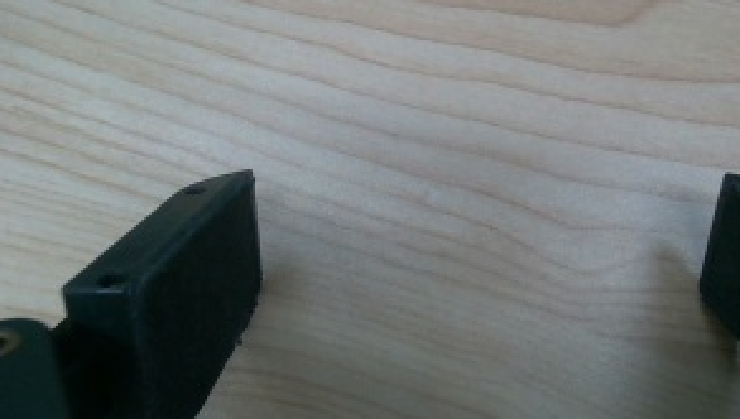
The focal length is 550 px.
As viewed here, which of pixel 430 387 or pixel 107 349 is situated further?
pixel 430 387

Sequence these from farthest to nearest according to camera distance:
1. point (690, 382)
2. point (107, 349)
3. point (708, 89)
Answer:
point (708, 89), point (690, 382), point (107, 349)

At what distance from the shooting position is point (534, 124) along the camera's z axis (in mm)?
113

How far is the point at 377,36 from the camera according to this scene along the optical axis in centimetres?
12.7

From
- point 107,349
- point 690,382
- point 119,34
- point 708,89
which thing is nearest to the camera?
point 107,349

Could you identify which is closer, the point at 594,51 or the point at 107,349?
the point at 107,349

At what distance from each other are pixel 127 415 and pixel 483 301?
0.193 ft

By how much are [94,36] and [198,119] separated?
0.124 ft

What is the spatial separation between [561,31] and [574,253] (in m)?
0.055

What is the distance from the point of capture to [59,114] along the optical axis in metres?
0.126

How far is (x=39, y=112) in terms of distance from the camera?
0.127m

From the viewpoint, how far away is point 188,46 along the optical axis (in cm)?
13.1

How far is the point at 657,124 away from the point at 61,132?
128mm

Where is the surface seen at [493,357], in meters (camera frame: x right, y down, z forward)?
(0.022, 0.026, 0.095)

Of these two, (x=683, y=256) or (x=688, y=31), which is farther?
(x=688, y=31)

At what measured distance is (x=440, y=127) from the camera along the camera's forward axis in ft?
0.378

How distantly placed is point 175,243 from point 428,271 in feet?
0.159

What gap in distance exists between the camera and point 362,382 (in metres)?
0.096

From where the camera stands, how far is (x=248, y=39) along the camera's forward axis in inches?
5.12

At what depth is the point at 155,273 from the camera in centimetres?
6.4

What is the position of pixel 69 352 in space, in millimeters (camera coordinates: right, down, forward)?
(-32, 15, 64)

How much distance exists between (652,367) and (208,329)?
0.238 feet

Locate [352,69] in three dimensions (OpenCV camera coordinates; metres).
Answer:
(-0.004, -0.032, 0.124)
